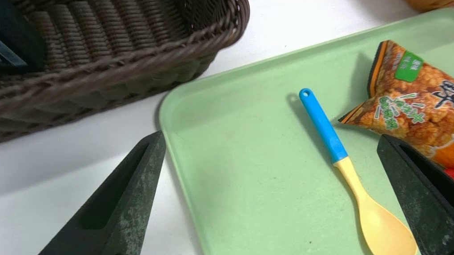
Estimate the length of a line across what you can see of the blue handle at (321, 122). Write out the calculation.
Real span ≈ 7.7 cm
Edge pixels: (304, 88), (340, 159)
Apparent span = √((340 − 304)² + (159 − 88)²) = 80 px
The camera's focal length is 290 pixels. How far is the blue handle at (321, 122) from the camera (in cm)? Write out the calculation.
Distance = focal length × real span ÷ apparent span = 290 × 7.7 ÷ 80 = 27.9 cm
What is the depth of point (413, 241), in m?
0.249
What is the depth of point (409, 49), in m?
0.327
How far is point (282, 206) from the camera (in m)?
0.259
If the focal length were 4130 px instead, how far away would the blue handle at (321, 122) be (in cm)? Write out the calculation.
Distance = focal length × real span ÷ apparent span = 4130 × 7.7 ÷ 80 = 397.5 cm
